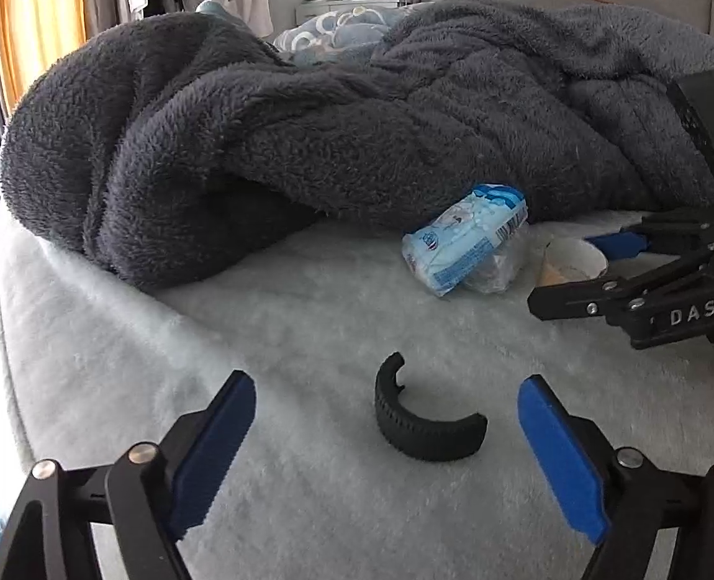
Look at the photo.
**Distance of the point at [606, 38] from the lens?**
Maybe 24.9 cm.

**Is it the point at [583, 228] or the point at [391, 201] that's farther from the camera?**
Looks like the point at [583, 228].

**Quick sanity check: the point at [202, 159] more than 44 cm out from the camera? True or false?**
False

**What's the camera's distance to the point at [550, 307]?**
The depth is 17.5 cm.

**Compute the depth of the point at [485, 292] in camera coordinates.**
Maybe 20.9 cm.

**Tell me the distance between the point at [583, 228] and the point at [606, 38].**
~20.2 cm

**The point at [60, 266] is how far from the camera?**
Roughly 24.1 cm.

